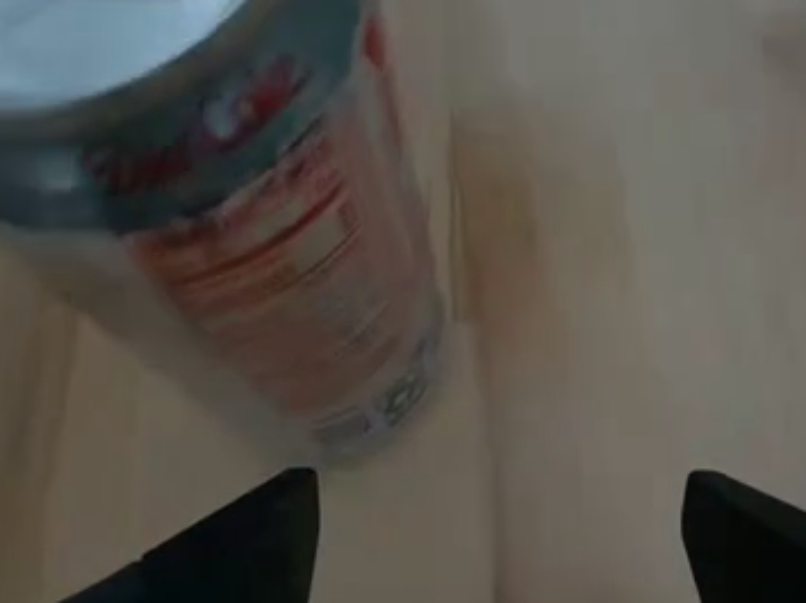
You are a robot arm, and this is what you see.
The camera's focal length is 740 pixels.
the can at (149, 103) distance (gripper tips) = 7.1 centimetres.
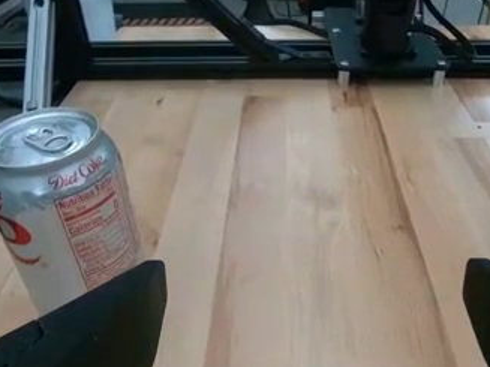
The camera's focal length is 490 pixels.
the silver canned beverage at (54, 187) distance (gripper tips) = 15.1 centimetres.
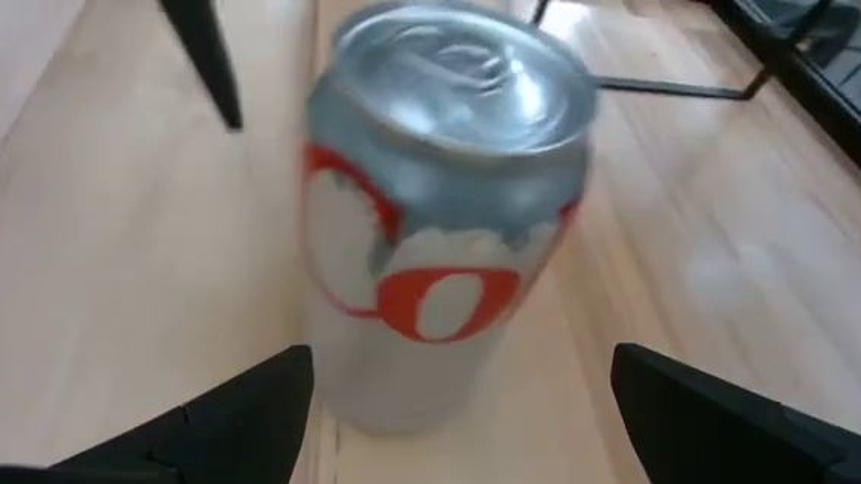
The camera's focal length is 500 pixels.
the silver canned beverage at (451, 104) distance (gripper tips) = 5.4 centimetres.
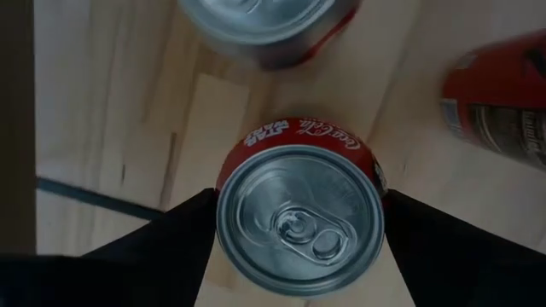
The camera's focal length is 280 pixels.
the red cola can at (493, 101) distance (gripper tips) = 10.0 centimetres.
